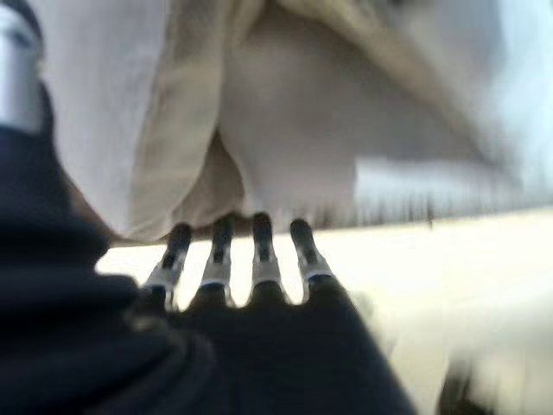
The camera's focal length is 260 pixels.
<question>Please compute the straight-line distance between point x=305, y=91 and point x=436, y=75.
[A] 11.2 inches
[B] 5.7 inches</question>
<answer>B</answer>
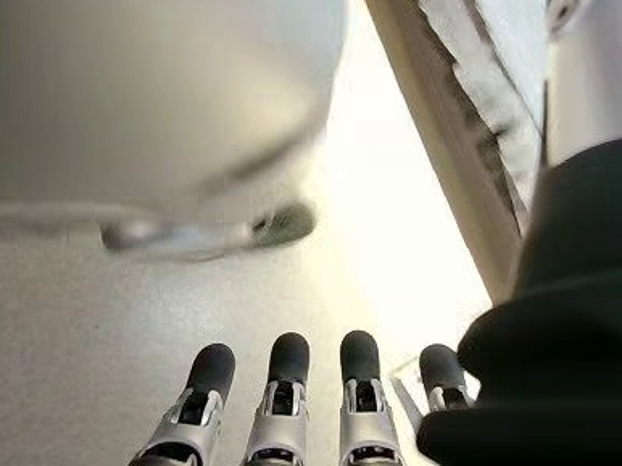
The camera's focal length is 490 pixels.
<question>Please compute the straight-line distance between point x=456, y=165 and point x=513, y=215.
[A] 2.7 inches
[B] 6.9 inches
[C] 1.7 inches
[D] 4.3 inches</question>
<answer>A</answer>
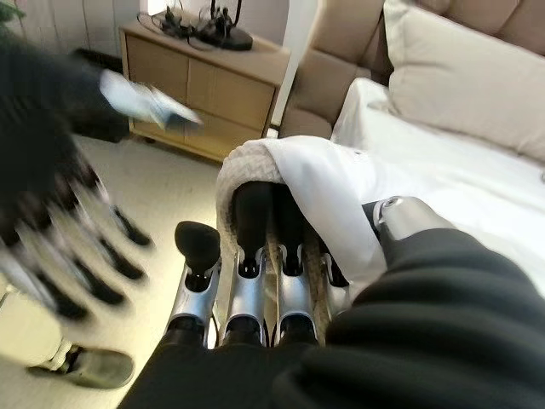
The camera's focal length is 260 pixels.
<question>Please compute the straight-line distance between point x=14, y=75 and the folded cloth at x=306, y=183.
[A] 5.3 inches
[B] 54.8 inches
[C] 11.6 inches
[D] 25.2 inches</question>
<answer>A</answer>
